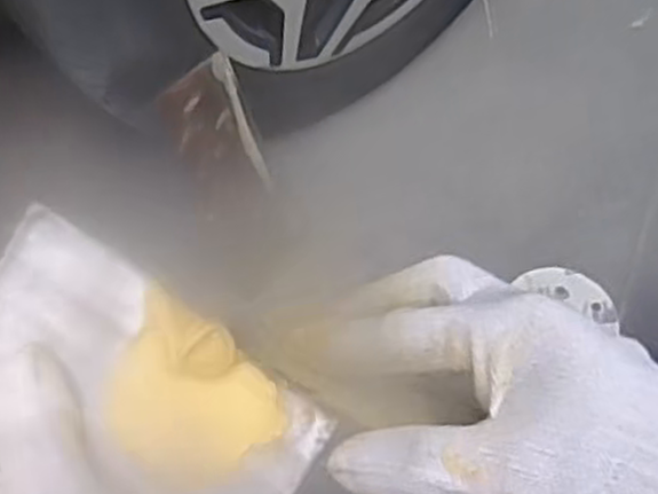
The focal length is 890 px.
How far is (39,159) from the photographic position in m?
1.007

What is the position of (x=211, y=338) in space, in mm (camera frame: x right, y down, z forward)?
(-42, 32, 317)

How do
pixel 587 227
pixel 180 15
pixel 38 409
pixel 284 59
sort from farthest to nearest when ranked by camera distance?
pixel 587 227 → pixel 284 59 → pixel 180 15 → pixel 38 409

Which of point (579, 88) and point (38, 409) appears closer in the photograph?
point (38, 409)

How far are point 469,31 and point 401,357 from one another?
0.928m

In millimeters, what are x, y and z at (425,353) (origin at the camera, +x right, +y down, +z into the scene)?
(34, 38, 323)

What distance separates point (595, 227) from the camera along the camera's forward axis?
107.2 centimetres

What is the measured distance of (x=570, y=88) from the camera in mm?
1112

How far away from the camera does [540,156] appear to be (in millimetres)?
1126

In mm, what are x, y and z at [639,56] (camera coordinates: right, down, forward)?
(386, -237, 1118)

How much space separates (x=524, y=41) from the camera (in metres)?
1.153

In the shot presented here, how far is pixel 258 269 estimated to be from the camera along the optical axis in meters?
0.920

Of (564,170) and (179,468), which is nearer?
(179,468)

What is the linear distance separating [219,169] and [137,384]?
557 mm

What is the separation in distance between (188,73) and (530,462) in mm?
586

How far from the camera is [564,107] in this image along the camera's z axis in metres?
1.116

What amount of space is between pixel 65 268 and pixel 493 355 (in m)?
0.160

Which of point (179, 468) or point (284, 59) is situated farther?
point (284, 59)

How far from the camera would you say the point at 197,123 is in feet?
2.715

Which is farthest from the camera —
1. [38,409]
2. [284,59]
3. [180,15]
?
[284,59]

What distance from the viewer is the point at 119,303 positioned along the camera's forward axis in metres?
0.333

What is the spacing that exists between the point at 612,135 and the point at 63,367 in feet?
2.924

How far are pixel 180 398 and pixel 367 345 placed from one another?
71 millimetres
